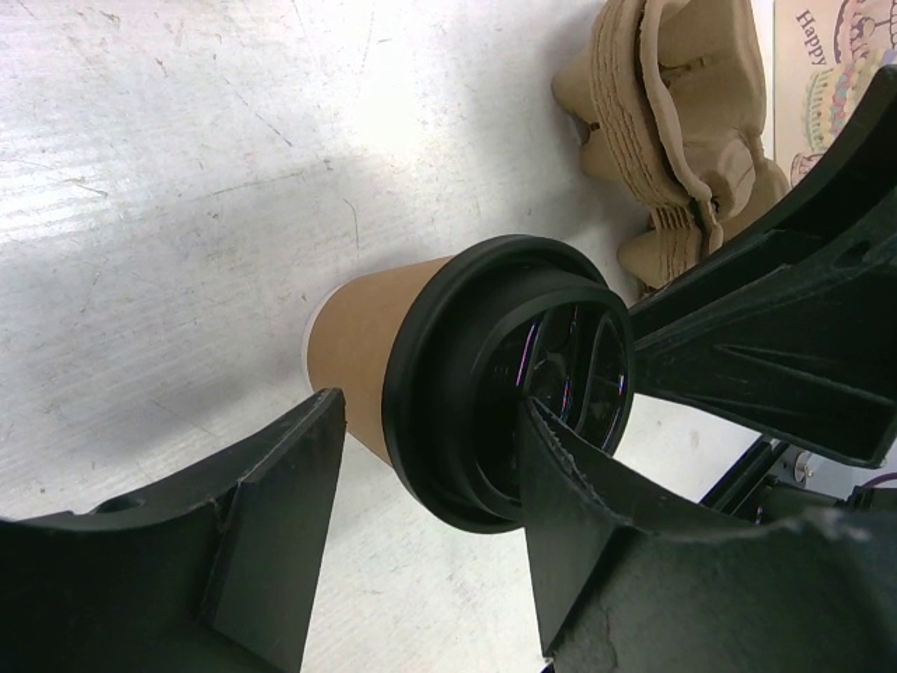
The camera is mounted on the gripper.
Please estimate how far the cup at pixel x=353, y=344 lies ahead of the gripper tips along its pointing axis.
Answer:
2.7 centimeters
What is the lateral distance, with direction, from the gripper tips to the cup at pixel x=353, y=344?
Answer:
left by 2.4 centimeters
